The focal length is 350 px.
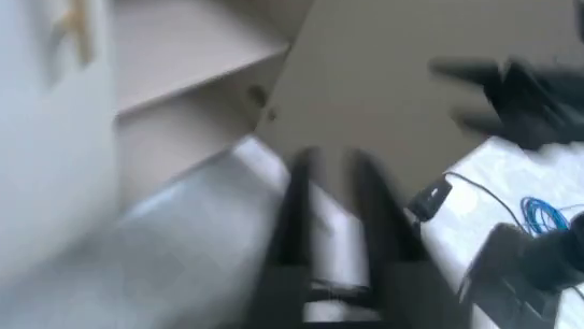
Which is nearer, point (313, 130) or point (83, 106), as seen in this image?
point (83, 106)

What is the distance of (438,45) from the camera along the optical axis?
0.518 meters

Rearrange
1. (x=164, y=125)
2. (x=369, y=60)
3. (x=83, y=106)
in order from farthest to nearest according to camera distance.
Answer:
(x=164, y=125) → (x=369, y=60) → (x=83, y=106)

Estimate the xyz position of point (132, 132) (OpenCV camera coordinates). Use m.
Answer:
(-0.344, -0.068, 0.770)

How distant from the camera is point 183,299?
0.767 meters

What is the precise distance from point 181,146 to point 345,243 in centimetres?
50.2

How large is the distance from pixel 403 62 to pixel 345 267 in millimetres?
574

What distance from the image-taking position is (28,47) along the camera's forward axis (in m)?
0.290

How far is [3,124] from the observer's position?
32.7 cm

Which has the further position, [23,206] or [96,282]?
[96,282]

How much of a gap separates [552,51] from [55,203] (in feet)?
2.296

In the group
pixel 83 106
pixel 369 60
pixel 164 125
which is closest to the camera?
pixel 83 106

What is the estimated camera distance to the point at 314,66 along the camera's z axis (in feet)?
2.213

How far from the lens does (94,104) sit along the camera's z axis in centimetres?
39.7

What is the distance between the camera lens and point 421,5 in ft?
1.642

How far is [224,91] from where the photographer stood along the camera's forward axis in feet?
2.999

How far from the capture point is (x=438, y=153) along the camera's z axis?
0.609m

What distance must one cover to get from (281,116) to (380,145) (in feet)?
0.801

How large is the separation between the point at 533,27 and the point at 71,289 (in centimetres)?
89.1

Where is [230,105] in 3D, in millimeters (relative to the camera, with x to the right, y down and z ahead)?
(-157, -151, 913)

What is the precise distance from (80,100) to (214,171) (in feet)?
1.839

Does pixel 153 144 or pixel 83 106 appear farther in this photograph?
pixel 153 144

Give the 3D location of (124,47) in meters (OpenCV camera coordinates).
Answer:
(-0.252, -0.175, 0.538)
